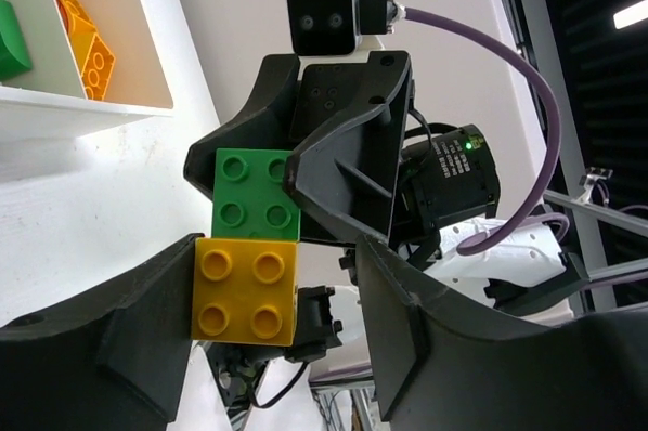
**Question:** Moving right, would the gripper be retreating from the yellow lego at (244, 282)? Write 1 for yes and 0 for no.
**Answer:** 1

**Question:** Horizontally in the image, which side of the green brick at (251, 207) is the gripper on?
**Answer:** right

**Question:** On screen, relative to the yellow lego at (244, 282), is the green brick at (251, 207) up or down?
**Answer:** up

